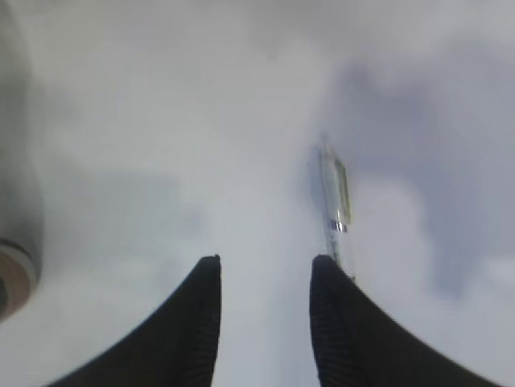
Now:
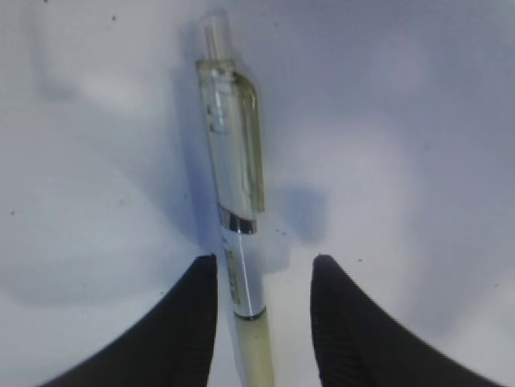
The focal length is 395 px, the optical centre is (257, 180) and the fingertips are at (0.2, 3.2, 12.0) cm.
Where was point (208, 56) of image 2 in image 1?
[324, 153]
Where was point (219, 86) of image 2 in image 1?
[330, 165]
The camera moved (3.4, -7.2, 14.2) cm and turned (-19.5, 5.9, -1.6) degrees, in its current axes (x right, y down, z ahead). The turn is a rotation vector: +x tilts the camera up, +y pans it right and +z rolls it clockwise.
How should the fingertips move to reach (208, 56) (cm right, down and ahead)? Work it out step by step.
In image 1: (324, 153)
Lens distortion: small
Corrected for the turn = (324, 153) rotated by (19.5, -5.9, 1.6) degrees = (289, 12)
Shift in x = 289 - 208 = 81 px
Pixels from centre = 289 - 257 = 32 px
Depth = (focal length * move right - pixels from centre * move ahead) / shift = (395 * 3.4 - 32 * 14.2) / 81 = (1343 - 454.4) / 81 = 888.6 / 81 = 11.0 cm
Right of the camera = (x - centre x) * depth / focal length = (208 - 257) * 11.0 / 395 = -1.4 cm
Down from the camera = (y - centre y) * depth / focal length = (56 - 180) * 11.0 / 395 = -3.5 cm
From the fingertips = (right, down, depth) - fingertips = (-1.4, -3.5, 11.0) - (0.2, 3.2, 12.0) = (-1.6, -6.7, -1.0) cm
Is that point where the fingertips would close? no
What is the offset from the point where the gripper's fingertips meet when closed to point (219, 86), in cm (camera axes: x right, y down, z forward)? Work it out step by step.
In image 1: (330, 165)
Lens distortion: small
Corrected for the turn = (330, 165) rotated by (19.5, -5.9, 1.6) degrees = (294, 26)
Shift in x = 294 - 219 = 75 px
Pixels from centre = 294 - 257 = 37 px
Depth = (focal length * move right - pixels from centre * move ahead) / shift = (395 * 3.4 - 37 * 14.2) / 75 = (1343 - 525.4) / 75 = 817.6 / 75 = 10.9 cm
Right of the camera = (x - centre x) * depth / focal length = (219 - 257) * 10.9 / 395 = -1.0 cm
Down from the camera = (y - centre y) * depth / focal length = (86 - 180) * 10.9 / 395 = -2.6 cm
From the fingertips = (right, down, depth) - fingertips = (-1.0, -2.6, 10.9) - (0.2, 3.2, 12.0) = (-1.2, -5.8, -1.1) cm
Is that point where the fingertips would close? no
